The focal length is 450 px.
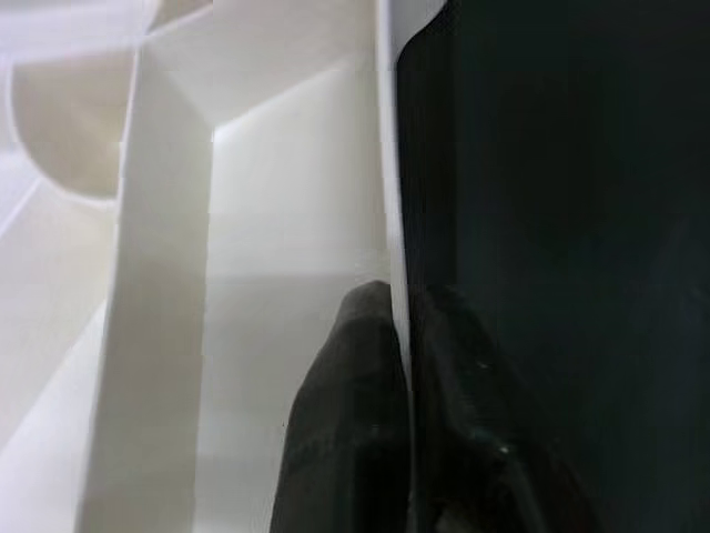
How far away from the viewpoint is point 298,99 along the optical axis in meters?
0.150

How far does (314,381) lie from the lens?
67 millimetres

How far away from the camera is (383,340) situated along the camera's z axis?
0.066 m

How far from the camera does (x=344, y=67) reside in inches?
5.07

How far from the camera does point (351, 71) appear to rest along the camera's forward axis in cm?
12.9
